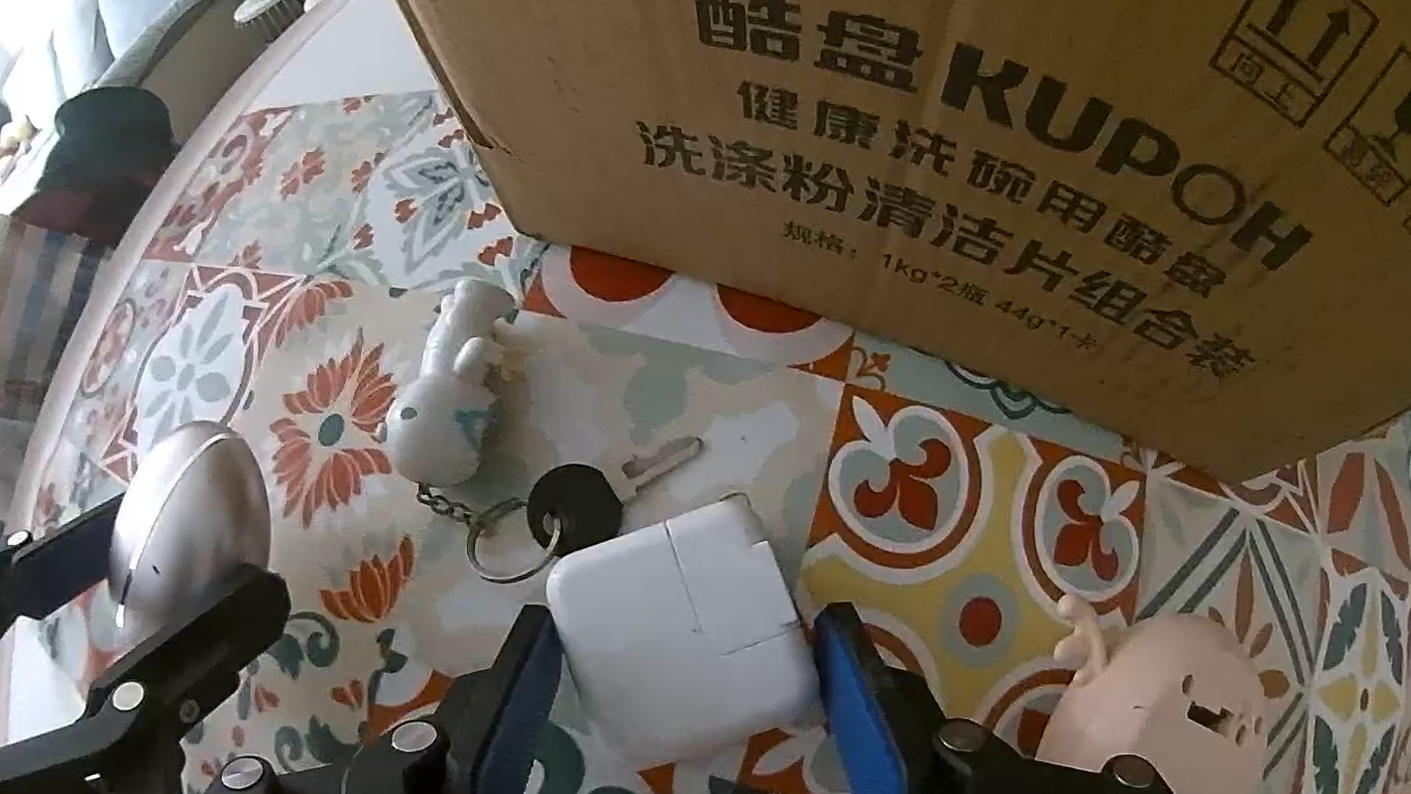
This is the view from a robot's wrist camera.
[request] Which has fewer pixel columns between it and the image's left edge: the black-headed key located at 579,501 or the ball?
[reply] the ball
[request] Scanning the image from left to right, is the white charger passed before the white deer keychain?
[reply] no
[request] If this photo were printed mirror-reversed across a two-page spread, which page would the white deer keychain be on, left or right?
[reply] right
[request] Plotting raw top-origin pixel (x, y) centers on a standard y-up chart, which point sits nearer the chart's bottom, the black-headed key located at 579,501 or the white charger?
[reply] the black-headed key
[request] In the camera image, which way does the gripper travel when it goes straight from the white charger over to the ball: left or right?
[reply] left
